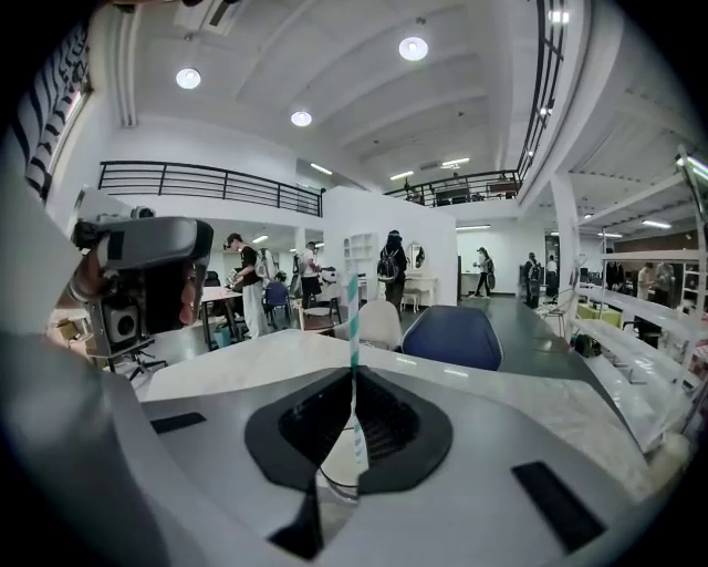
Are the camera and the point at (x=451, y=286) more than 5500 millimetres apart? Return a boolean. False
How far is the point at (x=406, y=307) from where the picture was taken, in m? 3.702 metres.
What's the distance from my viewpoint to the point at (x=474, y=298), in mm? 4295 millimetres.
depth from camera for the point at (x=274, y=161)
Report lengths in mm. 3840 millimetres.
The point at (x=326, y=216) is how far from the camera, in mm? 4829 millimetres.
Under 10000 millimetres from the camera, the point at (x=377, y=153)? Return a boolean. True
